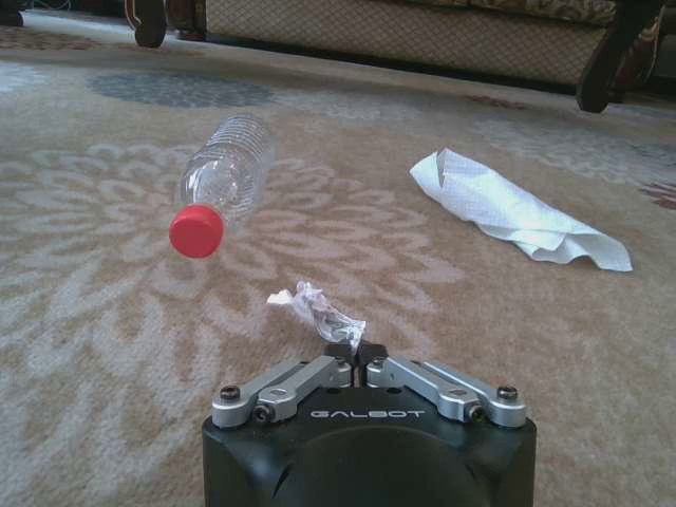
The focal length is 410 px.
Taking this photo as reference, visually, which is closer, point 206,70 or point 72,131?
point 72,131

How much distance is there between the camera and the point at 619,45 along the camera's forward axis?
48.23 inches

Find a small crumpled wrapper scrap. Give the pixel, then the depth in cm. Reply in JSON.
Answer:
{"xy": [322, 306], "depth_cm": 24.0}

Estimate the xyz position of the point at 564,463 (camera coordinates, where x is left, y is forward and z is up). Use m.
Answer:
(-0.103, 0.182, -0.092)

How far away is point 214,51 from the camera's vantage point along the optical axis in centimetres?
157.4

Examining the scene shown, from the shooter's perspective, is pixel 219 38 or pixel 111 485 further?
pixel 219 38

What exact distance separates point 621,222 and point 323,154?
0.36 metres

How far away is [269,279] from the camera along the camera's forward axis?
282mm

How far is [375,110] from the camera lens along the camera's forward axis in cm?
87.1

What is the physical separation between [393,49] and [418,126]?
3.698ft

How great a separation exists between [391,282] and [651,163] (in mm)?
720

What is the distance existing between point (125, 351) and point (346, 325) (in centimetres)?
11.5

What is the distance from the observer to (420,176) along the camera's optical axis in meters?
0.45

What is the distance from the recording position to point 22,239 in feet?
0.95

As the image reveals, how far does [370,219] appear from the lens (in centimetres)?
38.7

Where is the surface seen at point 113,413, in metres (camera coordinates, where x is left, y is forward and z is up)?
(0.095, 0.178, -0.068)

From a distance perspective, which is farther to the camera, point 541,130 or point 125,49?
point 125,49

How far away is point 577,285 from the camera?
12.69 inches
